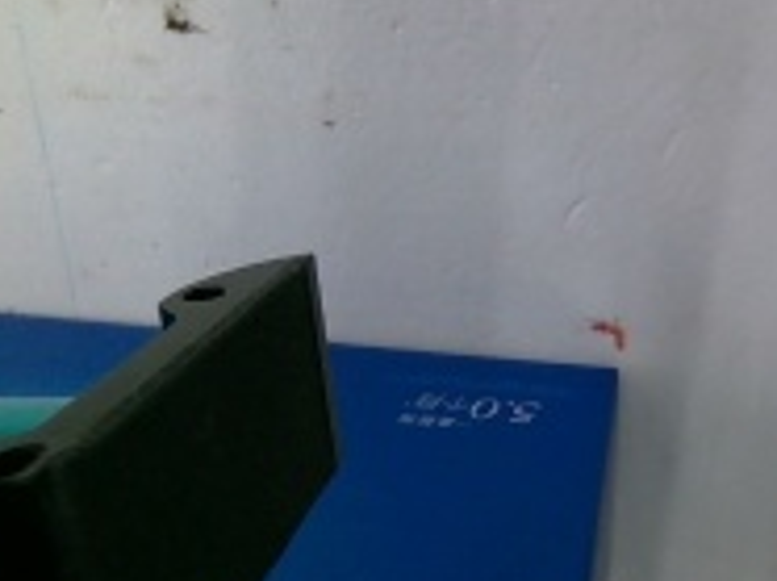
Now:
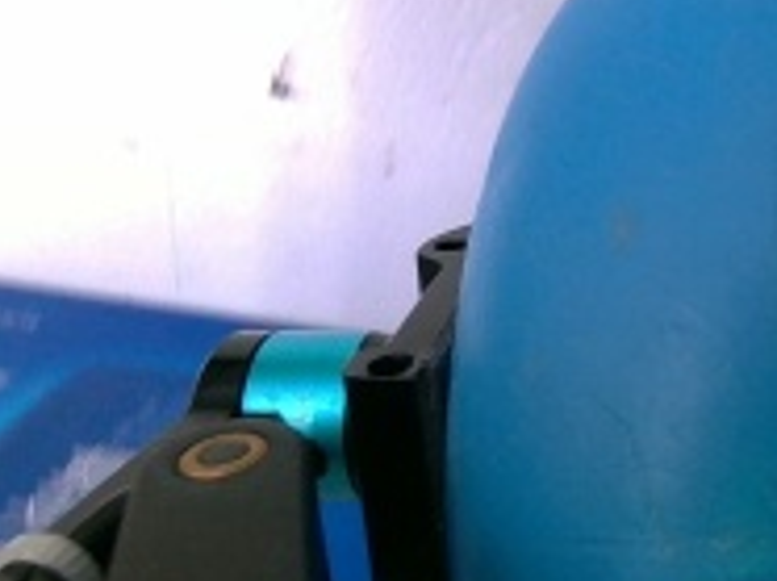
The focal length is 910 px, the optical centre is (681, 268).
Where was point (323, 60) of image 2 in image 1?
out of view
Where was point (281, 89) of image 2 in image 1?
[179, 23]
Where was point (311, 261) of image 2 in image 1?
[238, 247]
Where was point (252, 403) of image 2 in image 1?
on the gripper
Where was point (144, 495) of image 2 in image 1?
on the gripper
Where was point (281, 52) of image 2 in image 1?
out of view
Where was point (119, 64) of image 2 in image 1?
out of view
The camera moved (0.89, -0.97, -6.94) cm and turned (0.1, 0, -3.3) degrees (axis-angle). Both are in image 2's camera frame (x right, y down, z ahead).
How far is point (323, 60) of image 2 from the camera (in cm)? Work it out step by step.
In image 1: out of view, so can't triangulate
Depth by eye: about 29.0 cm
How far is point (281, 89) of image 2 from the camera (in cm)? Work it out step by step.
In image 1: (179, 23)
Lens distortion: small
With the camera's turn undone = (179, 23) rotated by (-0.1, 0, 3.3) degrees = (194, -4)
Disparity in y = -4 - 89 = -93 px
Pixels from centre = -4 - 268 = -272 px
Depth = (focal length * move down - pixels from centre * move ahead) / disparity = (910 * (-0.97) - (-272) * (-6.94)) / (-93) = (-882.7 - 1887.68) / (-93) = -2770.38 / (-93) = 29.8 cm
